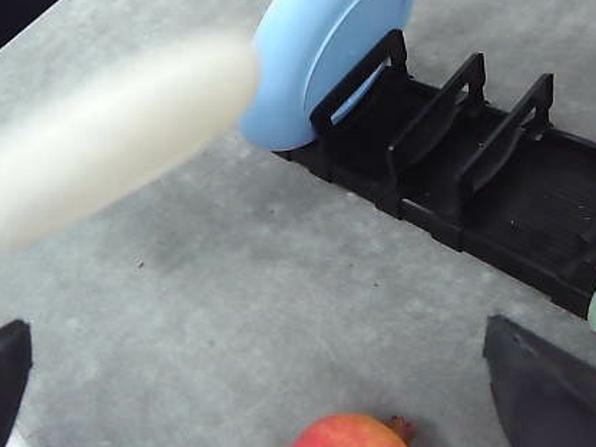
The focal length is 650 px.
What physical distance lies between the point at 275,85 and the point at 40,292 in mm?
298

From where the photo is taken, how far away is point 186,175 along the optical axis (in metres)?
0.600

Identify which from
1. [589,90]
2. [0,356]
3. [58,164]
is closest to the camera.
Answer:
[0,356]

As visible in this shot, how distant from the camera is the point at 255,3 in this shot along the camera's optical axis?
28.80 inches

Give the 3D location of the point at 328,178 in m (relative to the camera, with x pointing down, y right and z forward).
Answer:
(-0.037, 0.025, 0.536)

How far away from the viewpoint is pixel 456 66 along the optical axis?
57.3cm

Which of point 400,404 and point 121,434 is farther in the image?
point 121,434

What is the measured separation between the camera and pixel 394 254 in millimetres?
482

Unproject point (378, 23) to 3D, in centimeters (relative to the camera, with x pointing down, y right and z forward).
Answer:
(-15.0, 6.1, 48.2)

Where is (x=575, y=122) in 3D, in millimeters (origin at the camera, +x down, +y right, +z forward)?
(-77, 209, 502)

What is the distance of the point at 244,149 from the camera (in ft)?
1.953

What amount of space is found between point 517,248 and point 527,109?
0.094 meters

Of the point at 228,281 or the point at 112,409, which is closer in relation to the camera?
the point at 112,409

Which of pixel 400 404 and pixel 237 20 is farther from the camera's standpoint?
pixel 237 20

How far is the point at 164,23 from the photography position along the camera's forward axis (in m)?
0.770

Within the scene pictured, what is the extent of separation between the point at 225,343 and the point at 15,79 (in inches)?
20.58

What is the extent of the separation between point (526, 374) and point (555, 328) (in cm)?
33.8

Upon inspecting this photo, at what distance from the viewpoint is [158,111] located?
321mm

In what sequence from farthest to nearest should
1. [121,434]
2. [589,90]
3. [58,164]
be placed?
[589,90], [121,434], [58,164]

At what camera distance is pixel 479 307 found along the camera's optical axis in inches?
17.31

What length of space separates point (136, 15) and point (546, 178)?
0.556 meters

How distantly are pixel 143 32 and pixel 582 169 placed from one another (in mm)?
531

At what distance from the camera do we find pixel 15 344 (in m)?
0.106
